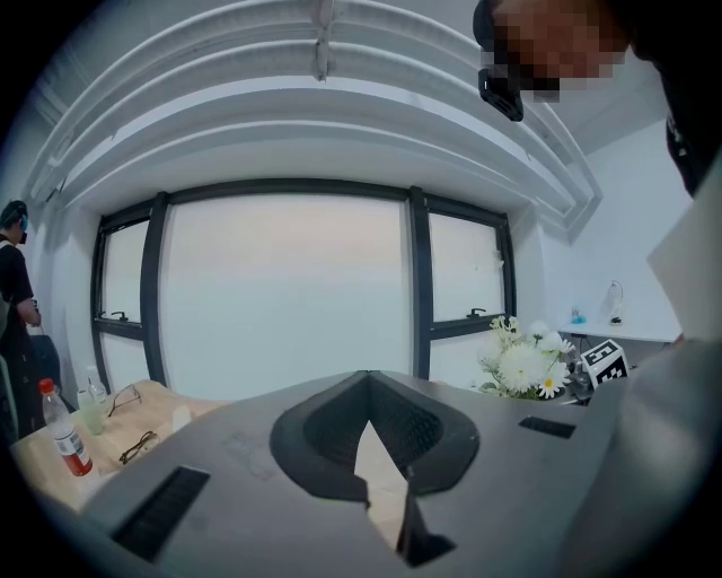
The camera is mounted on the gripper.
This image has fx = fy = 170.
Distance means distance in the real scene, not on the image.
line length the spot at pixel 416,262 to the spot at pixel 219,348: 46.3 in
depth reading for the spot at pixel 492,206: 40.6 in
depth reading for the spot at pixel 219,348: 28.4 in
